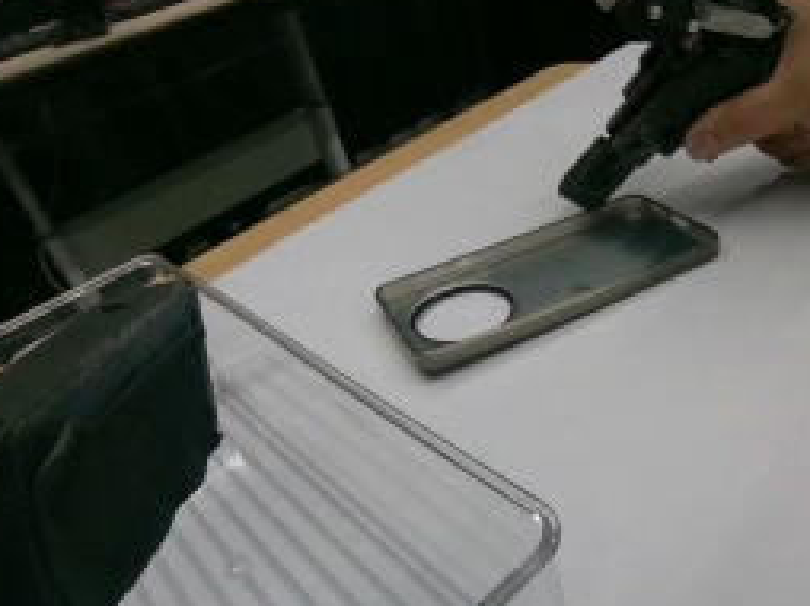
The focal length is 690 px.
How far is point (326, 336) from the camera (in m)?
0.37
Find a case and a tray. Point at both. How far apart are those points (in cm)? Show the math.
Case: at (550, 275), depth: about 36.6 cm
Tray: at (326, 562), depth: about 24.2 cm
Gap in the image plane: about 14.4 cm
Depth gap = 36.6 - 24.2 = 12.4 cm
Distance = sqrt(gap in the image plane^2 + depth gap^2) = sqrt(14.4^2 + 12.4^2) = 19.0 cm
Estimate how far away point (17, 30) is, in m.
1.46
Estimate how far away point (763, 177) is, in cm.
40.7
